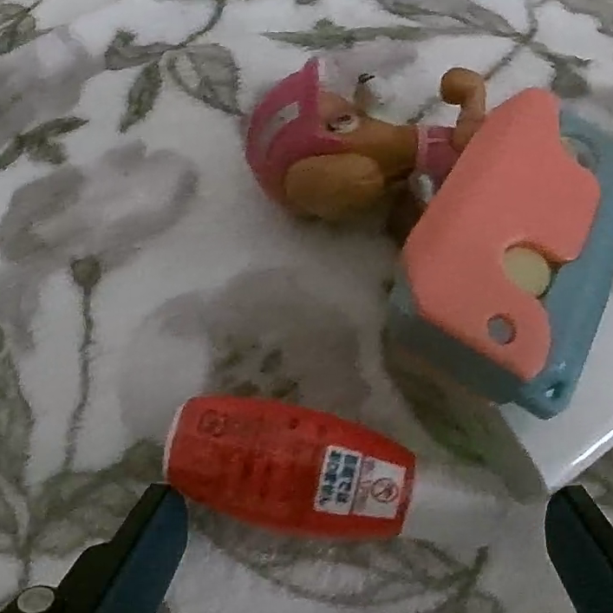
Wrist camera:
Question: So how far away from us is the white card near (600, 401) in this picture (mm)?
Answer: About 108 mm from the camera.

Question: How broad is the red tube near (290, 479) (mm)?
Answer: Roughly 28 mm.

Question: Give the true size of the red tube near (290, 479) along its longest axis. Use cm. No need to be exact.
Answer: It's 5 cm long.

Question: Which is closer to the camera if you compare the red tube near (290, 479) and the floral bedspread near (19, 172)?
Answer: Closer: the red tube

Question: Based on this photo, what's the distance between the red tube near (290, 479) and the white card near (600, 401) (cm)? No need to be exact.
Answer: About 7 cm.

